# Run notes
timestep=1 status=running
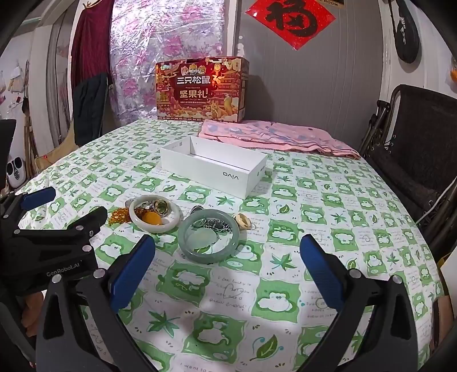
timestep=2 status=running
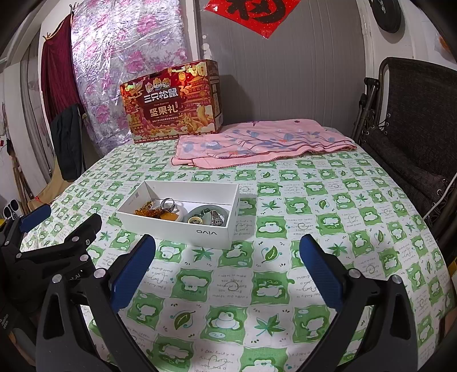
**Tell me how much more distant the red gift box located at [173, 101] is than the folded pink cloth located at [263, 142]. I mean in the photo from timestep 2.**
8 cm

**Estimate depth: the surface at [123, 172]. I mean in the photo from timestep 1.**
32 cm

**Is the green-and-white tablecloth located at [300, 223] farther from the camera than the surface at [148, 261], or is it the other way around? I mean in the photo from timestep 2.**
the green-and-white tablecloth located at [300, 223]

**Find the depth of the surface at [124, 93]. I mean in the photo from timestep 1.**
83 cm

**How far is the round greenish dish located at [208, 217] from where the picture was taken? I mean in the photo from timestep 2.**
27 cm

